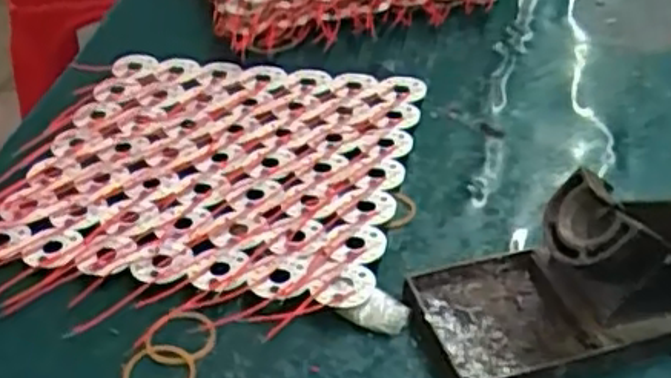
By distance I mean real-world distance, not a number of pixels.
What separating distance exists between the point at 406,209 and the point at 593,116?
134 millimetres

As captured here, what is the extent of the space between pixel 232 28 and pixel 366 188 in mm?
183

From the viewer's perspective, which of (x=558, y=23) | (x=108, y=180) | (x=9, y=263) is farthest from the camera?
(x=558, y=23)

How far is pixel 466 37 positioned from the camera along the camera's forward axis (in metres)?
0.608

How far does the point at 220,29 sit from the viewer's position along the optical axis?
599 millimetres

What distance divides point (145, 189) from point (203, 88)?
107mm

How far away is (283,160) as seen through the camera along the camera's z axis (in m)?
0.489

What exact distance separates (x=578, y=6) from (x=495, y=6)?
70mm

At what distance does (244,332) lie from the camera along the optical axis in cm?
39.5

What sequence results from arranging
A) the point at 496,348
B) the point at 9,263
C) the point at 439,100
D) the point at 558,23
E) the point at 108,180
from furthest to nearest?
1. the point at 558,23
2. the point at 439,100
3. the point at 108,180
4. the point at 9,263
5. the point at 496,348

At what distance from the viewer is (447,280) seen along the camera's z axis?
41.6 cm

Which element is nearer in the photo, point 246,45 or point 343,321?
point 343,321

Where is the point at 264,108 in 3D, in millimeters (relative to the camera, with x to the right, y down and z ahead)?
(-44, -50, 535)

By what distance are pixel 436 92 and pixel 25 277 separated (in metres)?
0.279

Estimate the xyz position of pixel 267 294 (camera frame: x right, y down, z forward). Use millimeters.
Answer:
(-32, 50, 405)

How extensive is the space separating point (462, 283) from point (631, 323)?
76 mm

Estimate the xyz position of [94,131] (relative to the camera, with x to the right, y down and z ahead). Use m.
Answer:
(-0.148, -0.035, 0.519)

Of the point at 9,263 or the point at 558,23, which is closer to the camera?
the point at 9,263

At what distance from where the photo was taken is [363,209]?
1.499 ft

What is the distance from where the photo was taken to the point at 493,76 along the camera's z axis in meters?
0.569

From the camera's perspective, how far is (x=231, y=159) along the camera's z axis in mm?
493

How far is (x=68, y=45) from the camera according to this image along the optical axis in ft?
4.153

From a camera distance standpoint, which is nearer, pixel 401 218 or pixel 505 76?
pixel 401 218
